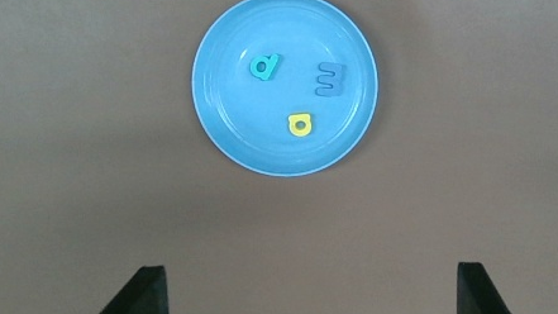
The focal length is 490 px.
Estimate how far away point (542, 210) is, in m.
0.563
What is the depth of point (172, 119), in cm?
55.1
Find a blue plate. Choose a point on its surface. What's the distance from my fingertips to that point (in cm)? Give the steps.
Where the fingertips would meet: pixel (314, 273), depth ≈ 16.4 cm
Blue plate: pixel (284, 69), depth ≈ 54.1 cm
Forward = object depth − fingertip depth = 54.1 − 16.4 = 37.7 cm
Right of the fingertips ≈ -5.7 cm
Down from the fingertips ≈ -8.3 cm
Distance = √(forward² + right² + down²) = √(37.7² + (-5.7)² + (-8.3)²) = 39.0 cm
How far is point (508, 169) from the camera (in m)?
0.558
